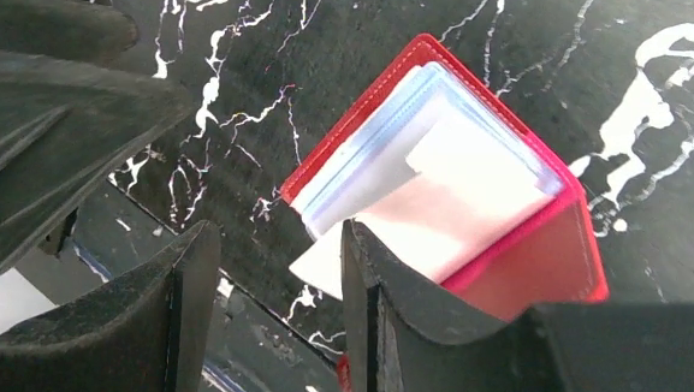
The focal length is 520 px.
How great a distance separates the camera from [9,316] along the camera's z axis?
0.40 m

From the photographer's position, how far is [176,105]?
150 mm

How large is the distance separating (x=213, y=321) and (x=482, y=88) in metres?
0.21

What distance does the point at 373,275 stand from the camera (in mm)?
100

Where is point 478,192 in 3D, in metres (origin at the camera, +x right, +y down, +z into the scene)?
(0.049, -0.001, 0.203)

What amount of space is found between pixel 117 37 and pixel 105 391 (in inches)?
6.43

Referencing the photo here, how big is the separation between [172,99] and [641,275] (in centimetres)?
18.5

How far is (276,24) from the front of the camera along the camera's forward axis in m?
0.23

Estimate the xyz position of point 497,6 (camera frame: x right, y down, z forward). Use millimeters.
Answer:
(56, -72, 198)

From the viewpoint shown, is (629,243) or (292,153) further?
(292,153)

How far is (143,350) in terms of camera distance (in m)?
0.07

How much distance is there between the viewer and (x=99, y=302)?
84mm

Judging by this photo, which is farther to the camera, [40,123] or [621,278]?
[621,278]

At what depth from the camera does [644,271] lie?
0.690 feet

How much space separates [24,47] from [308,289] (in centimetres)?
17.1

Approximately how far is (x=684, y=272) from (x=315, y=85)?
6.42 inches

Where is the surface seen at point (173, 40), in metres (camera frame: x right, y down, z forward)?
(-0.089, -0.080, 0.256)

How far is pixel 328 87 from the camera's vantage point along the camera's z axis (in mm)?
234

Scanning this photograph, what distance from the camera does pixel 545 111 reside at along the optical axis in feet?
0.67

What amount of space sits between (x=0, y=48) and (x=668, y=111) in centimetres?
23.4

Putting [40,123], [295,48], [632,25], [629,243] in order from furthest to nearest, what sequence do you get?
[295,48] > [629,243] > [632,25] > [40,123]

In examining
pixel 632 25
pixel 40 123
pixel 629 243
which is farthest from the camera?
pixel 629 243

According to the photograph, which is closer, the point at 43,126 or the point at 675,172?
the point at 43,126
